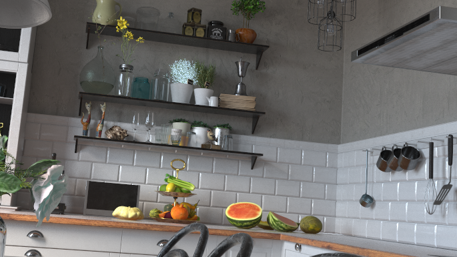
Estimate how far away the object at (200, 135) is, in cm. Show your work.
Opposite edges: (200, 121), (200, 147)
Real span ~ 19.0 cm
Apparent span = 147 - 121 = 26 px
Focal length ~ 590 px
Distance from the camera = focal length * real span / apparent span = 590 * 19.0 / 26 = 431.2 cm
